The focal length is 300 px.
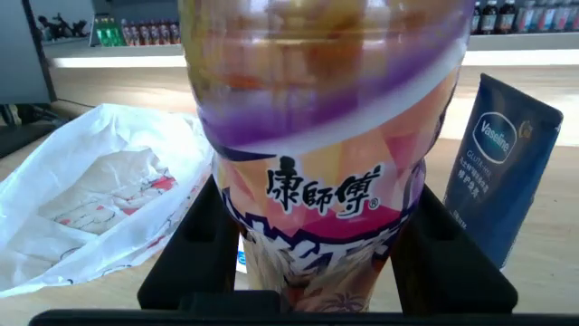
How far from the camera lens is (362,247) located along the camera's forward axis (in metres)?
0.08

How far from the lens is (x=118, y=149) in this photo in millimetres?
531

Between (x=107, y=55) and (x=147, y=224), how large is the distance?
37.9cm

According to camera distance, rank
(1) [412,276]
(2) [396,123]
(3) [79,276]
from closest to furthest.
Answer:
(2) [396,123] < (1) [412,276] < (3) [79,276]

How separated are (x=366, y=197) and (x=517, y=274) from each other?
32.9 cm

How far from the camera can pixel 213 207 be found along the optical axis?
9.2 cm

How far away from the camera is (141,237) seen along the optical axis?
343 millimetres

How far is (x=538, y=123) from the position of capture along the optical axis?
0.552 ft

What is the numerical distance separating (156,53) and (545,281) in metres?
0.61

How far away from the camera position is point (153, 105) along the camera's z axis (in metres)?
0.68

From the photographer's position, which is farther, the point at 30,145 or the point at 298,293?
the point at 30,145

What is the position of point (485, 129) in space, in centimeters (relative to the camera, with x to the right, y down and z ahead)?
(14.4, -2.5, 21.7)

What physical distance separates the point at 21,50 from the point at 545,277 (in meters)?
0.86

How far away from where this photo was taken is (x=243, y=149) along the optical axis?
6.5 cm

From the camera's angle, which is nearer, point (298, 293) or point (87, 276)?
point (298, 293)

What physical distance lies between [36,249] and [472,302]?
1.492 ft

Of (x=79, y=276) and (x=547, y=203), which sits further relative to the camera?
(x=547, y=203)

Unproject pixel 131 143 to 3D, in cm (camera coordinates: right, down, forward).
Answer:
(-27.8, -3.6, 52.7)

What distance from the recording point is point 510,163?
18.7cm

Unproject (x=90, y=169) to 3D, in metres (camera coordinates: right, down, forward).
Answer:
(-0.339, 0.010, 0.507)

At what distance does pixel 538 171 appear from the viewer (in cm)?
17.1

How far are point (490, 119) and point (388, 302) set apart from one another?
0.600ft

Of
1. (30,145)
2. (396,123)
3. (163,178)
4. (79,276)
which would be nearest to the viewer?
(396,123)
